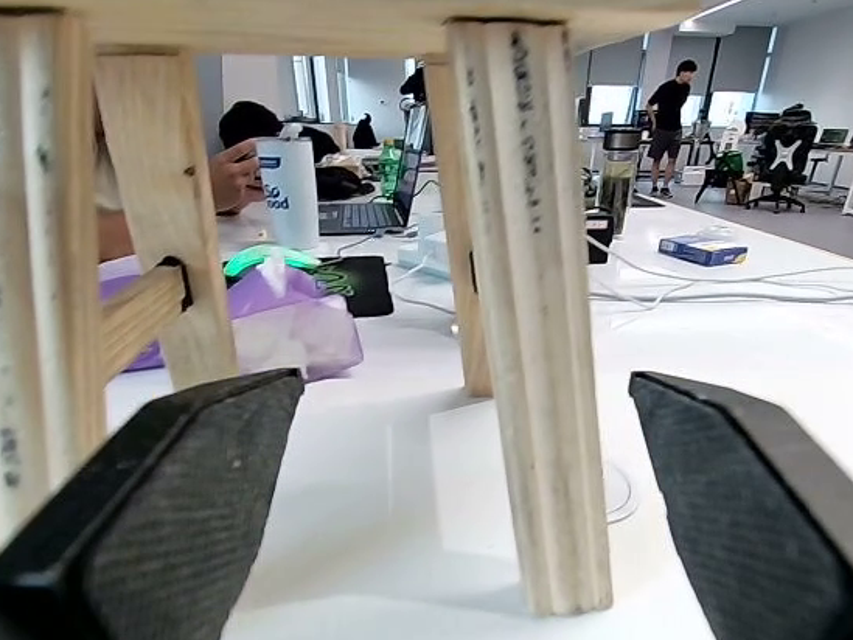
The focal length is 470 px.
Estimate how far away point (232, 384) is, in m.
0.079
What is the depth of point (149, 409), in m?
0.068
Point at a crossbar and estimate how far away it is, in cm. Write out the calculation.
Pixel: (140, 317)
Opposite edges: (115, 297), (154, 342)
Span in pixels = sqrt((154 - 115)^2 + (342 - 297)^2) = 60 px
Physical span: about 2.7 cm
Depth = focal length * physical span / span in pixels = 470 * 2.7 / 60 = 21.1 cm
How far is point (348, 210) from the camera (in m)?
1.046
